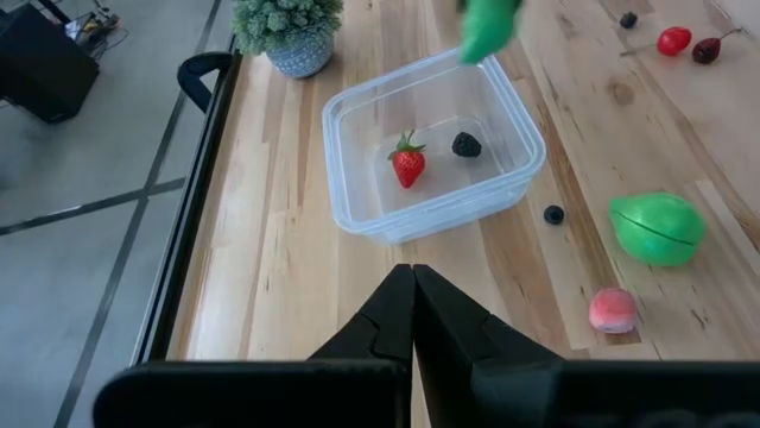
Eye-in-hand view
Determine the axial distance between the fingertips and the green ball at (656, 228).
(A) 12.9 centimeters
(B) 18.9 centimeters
(A) 12.9 centimeters
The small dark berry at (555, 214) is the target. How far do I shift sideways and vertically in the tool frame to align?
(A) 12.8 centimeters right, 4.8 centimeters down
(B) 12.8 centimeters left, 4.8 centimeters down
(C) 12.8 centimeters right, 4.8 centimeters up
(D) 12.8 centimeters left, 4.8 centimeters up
(A) 12.8 centimeters right, 4.8 centimeters down
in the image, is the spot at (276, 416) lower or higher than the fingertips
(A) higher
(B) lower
(B) lower
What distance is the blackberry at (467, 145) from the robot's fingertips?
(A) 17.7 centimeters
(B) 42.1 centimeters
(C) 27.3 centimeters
(C) 27.3 centimeters
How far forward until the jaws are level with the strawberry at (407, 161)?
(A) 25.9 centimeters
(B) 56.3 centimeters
(A) 25.9 centimeters
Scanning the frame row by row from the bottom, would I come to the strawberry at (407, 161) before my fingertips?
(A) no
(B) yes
(A) no
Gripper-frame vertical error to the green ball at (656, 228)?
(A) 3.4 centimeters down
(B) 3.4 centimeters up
(A) 3.4 centimeters down
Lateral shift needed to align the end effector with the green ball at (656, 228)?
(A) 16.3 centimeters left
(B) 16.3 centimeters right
(B) 16.3 centimeters right
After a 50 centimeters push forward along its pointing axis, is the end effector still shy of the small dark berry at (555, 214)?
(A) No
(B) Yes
(A) No
